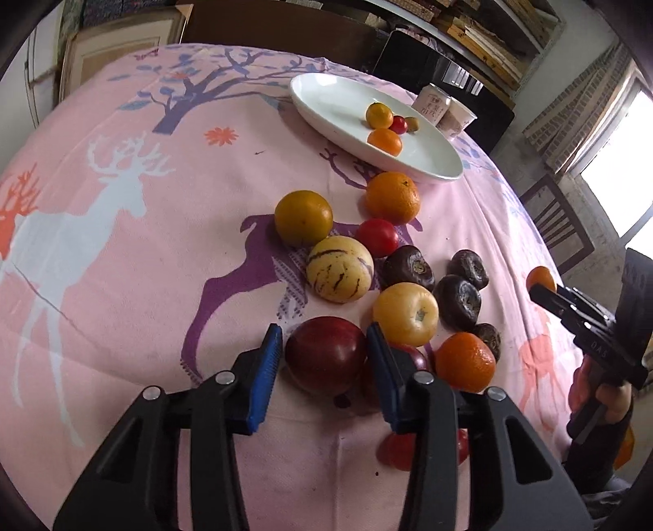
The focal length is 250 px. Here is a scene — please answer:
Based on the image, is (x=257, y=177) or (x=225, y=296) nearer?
(x=225, y=296)

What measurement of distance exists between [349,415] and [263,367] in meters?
0.068

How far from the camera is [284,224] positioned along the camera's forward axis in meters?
0.146

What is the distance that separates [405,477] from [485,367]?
8.7cm

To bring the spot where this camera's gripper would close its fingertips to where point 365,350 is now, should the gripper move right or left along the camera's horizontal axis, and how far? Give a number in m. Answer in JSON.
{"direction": "right", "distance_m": 0.021}

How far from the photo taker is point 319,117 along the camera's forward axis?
0.207m

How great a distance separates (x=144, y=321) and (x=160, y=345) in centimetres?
1.6

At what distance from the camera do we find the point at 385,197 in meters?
0.186

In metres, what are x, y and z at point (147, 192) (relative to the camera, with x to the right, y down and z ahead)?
(-0.128, -0.056, 0.144)

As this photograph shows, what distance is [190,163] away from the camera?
0.170 m

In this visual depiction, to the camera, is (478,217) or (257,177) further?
(478,217)

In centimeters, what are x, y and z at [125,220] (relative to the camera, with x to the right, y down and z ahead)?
(-13.2, -3.3, 12.7)

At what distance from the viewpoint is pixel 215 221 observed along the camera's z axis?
15.4 cm

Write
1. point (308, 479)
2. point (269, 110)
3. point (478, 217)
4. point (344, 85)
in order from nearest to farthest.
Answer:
point (308, 479) → point (269, 110) → point (478, 217) → point (344, 85)

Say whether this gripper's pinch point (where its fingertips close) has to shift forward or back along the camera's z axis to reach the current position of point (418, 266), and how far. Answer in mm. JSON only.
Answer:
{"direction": "forward", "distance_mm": 45}

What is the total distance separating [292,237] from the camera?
0.150 metres

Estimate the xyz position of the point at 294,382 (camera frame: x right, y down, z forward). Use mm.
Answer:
(-15, 60, 124)

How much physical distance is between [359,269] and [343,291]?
0.051ft

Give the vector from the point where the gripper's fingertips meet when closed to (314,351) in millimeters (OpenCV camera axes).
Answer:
(-4, 1, -24)

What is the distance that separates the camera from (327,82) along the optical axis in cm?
30.9

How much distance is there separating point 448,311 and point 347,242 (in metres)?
0.101

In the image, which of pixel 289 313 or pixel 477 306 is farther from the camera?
pixel 477 306

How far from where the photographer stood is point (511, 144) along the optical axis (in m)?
1.145

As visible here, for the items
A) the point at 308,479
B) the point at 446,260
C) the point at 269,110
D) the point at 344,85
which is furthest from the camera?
the point at 344,85

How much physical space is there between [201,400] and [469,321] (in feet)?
0.610

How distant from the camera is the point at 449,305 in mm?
176

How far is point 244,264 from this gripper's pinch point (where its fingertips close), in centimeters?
6.3
